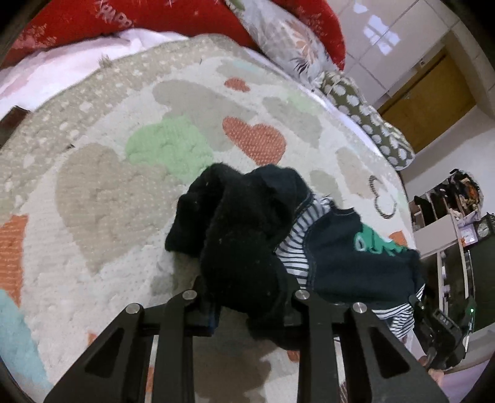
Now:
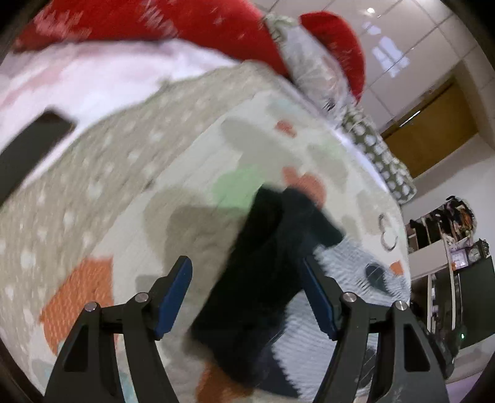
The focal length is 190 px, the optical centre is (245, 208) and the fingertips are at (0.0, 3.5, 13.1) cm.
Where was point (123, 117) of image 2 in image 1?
[62, 96]
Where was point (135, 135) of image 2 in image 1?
[68, 108]
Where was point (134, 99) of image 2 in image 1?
[76, 80]
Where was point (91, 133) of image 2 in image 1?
[34, 115]
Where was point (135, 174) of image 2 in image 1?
[61, 140]
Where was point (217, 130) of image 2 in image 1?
[150, 91]
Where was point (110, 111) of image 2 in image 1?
[53, 94]
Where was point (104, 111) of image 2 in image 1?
[49, 96]
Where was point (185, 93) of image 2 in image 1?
[124, 66]
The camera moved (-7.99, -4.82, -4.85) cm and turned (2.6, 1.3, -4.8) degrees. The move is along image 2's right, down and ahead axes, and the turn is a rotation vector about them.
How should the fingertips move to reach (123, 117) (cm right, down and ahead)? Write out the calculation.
In image 1: (62, 96)
Lens distortion: too large to triangulate
Estimated depth: about 16.9 cm
Right of the camera: about -14.1 cm
Down from the camera: about -10.5 cm
Offset = (right, down, depth) - fingertips = (-14.1, -10.5, 16.9) - (0.0, 3.5, 13.1) = (-14.1, -14.0, 3.8) cm
Would the fingertips close on that exact spot? no
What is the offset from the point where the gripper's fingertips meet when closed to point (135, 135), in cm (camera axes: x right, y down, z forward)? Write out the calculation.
In image 1: (68, 108)
Lens distortion: too large to triangulate
Estimated depth: about 17.5 cm
Right of the camera: about -12.3 cm
Down from the camera: about -8.1 cm
Offset = (right, down, depth) - fingertips = (-12.3, -8.1, 17.5) - (0.0, 3.5, 13.1) = (-12.3, -11.6, 4.4) cm
Would the fingertips close on that exact spot? no
